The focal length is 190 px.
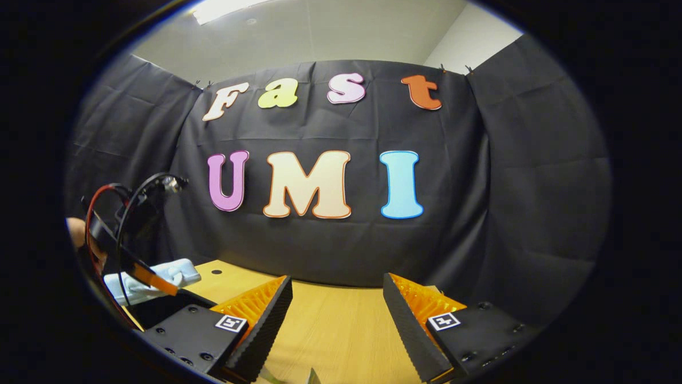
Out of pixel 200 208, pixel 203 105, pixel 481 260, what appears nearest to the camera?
pixel 481 260

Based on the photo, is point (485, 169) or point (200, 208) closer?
point (485, 169)

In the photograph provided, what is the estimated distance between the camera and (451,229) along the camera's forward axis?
26.19 inches

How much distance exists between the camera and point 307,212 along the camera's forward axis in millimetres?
710

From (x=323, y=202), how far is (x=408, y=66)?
40.64 inches

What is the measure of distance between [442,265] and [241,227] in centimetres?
92.9

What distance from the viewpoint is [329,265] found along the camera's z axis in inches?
27.11

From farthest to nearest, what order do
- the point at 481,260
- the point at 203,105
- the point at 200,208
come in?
1. the point at 203,105
2. the point at 200,208
3. the point at 481,260

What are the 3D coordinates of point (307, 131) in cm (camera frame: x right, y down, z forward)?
(-14.8, -30.9, 77.2)

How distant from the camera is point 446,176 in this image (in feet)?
2.240

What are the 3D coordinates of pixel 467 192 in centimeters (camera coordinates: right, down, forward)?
(56.5, 0.1, 67.6)

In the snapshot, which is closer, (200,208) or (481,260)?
(481,260)

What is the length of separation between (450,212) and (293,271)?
2.396 ft

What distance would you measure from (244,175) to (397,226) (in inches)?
27.75

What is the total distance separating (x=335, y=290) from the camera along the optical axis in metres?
0.642

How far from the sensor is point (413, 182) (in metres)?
0.696

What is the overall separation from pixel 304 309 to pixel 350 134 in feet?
2.605

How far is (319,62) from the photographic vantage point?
857 millimetres

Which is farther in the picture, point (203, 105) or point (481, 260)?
point (203, 105)

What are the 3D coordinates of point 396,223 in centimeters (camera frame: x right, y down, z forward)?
(21.6, 13.7, 67.8)

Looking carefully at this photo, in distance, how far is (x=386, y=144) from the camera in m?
0.732

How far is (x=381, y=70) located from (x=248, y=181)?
97.5cm

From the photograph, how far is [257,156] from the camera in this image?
2.494 ft
